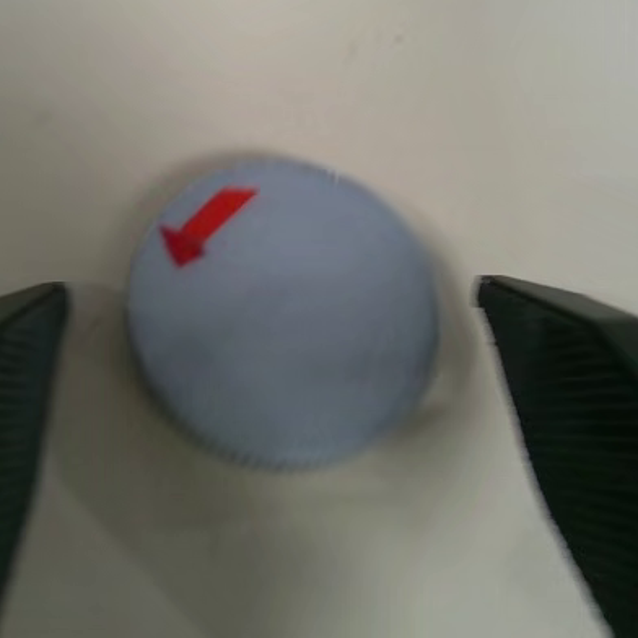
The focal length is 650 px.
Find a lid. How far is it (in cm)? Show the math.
Location: (280, 313)
Opposite edges: (127, 312), (438, 312)
Apparent span = 438 − 127 = 311 px
True span ≈ 4.8 cm
Distance = focal length × true span / apparent span = 650 × 4.8 / 311 = 10.0 cm
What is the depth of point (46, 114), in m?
0.117
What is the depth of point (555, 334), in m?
0.081
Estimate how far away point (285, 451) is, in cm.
9.1
